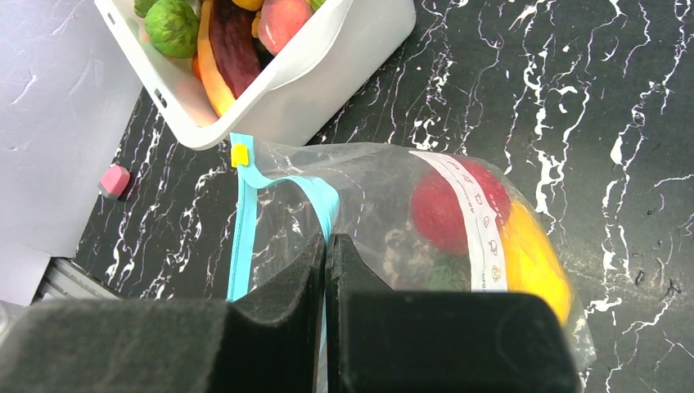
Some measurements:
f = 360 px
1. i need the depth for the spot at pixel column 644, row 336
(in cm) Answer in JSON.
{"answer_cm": 28.3}
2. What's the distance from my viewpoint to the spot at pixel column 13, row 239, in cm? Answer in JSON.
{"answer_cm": 59.3}
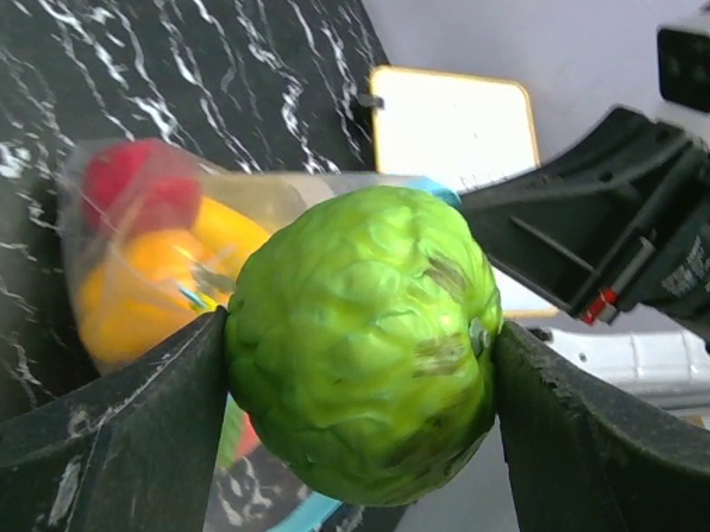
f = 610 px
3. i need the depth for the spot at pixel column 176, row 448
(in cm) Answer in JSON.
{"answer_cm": 10.6}
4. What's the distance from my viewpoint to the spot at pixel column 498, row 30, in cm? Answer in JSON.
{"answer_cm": 74.7}
